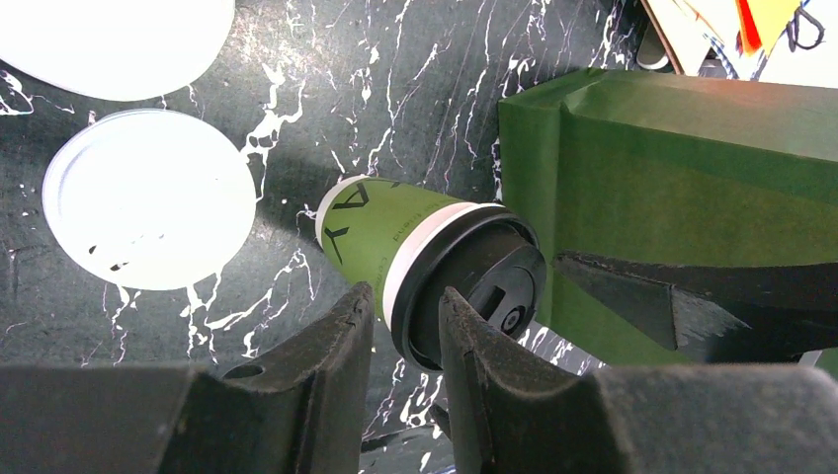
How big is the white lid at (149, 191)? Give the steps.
Physical span ~ 8.6 cm
Endpoints: (149, 110), (149, 288)
Apparent span = 288 - 110 = 178 px
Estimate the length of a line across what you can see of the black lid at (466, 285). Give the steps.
Physical span ~ 7.5 cm
Endpoints: (393, 317), (541, 254)
Apparent span = sqrt((541 - 393)**2 + (317 - 254)**2) = 161 px
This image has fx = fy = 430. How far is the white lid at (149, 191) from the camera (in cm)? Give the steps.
Depth = focal length * physical span / apparent span = 430 * 8.6 / 178 = 20.8 cm
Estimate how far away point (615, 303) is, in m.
0.19
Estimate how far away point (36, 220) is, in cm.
18.5
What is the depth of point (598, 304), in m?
0.33
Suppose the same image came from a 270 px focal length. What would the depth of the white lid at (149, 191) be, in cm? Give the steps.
Depth = focal length * physical span / apparent span = 270 * 8.6 / 178 = 13.0 cm
